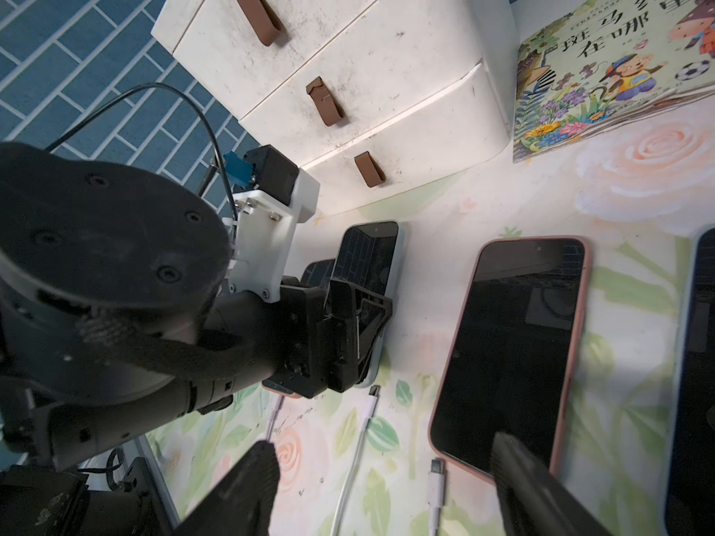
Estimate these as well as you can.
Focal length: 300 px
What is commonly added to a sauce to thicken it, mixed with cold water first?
Cornstarch
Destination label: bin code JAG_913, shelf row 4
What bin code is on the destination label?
JAG_913
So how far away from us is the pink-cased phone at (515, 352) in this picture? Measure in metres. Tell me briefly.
Close to 0.183 m.
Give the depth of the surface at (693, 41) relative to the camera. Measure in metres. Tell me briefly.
0.212 m.
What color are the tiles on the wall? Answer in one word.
Blue
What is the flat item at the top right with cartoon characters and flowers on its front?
It is a children's picture book.
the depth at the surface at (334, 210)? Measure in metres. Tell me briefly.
Approximately 0.427 m.
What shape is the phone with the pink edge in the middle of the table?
It is a rectangle with rounded corners.
